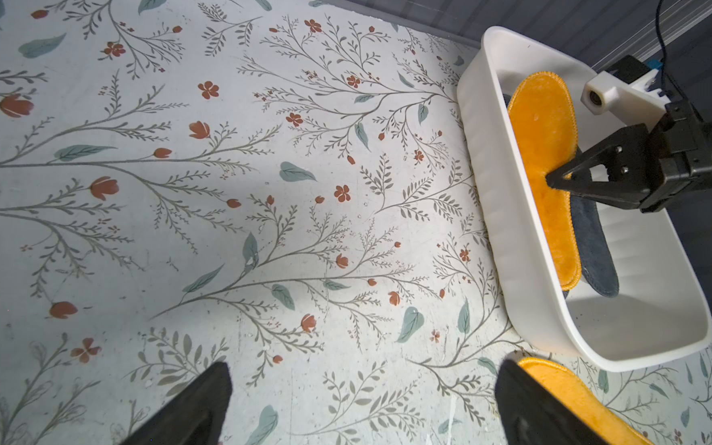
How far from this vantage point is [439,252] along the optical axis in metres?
0.27

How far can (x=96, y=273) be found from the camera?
174 millimetres

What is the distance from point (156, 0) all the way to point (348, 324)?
0.32 meters

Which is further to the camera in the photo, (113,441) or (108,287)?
(108,287)

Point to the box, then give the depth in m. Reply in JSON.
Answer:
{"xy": [515, 247], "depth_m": 0.255}

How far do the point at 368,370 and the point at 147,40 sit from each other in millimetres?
316

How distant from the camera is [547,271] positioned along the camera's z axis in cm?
21.9

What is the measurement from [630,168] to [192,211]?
37.7 centimetres

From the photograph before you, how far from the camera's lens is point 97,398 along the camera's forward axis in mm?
157

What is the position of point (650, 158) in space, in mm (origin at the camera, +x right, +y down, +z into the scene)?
(259, -52, 231)

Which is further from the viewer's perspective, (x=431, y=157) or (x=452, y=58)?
(x=452, y=58)

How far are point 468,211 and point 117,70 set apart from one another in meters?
0.34

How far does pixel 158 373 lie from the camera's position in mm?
169

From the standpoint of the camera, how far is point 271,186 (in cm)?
23.3

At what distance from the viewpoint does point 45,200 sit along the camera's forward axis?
177mm

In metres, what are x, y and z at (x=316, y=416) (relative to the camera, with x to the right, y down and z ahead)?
(-0.027, 0.127, 0.191)

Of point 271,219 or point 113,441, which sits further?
point 271,219

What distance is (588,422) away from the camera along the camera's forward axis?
0.27 metres
